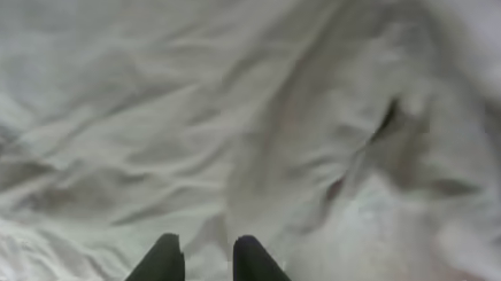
Q1. If I'm looking through this camera, how far away is the cloth at [133, 75]?
A: 3.9 centimetres B: 1.9 centimetres C: 8.2 centimetres D: 17.3 centimetres
A1. D

Q2. You're looking through the wrist camera. How would you move to aim straight at the cloth at [133, 75]?
A: 3.4 centimetres left and 1.8 centimetres up B: 3.4 centimetres right and 1.8 centimetres up
A2. A

